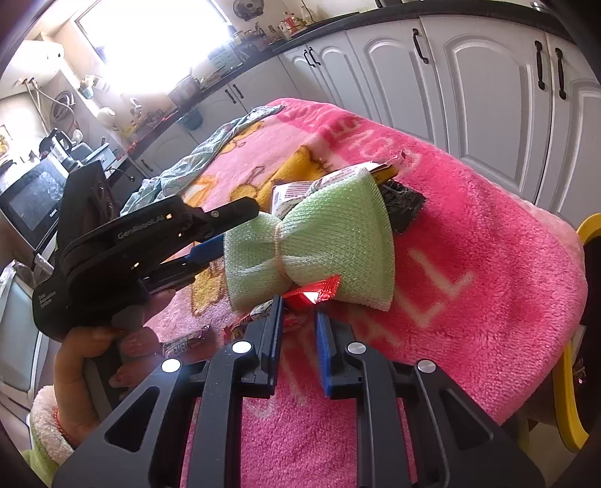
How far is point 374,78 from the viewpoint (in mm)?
752

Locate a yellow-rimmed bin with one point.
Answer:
[567,413]

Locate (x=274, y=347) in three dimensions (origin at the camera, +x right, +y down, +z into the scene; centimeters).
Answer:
(-0.9, 3.9, 8.2)

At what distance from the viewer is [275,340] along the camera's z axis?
3.40 inches

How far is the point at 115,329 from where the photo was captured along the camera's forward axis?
10.0 cm

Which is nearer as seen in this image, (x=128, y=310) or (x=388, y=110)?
(x=128, y=310)

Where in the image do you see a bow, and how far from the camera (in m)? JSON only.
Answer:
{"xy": [330, 225], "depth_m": 0.137}

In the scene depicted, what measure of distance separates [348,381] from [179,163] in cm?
66.5

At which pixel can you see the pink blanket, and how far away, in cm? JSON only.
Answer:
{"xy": [469, 262], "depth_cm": 11.9}

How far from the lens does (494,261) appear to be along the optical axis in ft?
0.352

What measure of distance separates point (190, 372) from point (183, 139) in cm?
167.6

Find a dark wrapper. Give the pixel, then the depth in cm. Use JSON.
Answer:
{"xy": [403, 205], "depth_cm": 16.3}

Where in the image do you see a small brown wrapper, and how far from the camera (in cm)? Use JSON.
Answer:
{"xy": [184, 343], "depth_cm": 17.5}

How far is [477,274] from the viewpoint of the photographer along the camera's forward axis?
0.366 ft

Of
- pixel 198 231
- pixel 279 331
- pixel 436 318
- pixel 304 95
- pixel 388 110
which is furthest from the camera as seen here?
pixel 304 95

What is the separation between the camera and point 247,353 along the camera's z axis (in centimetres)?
7.4

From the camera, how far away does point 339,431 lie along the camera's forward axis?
0.100m

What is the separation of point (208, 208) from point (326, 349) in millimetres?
304

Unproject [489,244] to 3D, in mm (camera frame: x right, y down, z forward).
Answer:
(126, -1, 114)

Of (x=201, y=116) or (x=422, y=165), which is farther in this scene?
(x=201, y=116)

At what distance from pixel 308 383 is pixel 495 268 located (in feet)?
0.457

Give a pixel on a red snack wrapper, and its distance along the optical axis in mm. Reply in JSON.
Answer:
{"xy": [310, 294], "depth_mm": 114}

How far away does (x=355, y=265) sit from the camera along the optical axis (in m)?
0.129
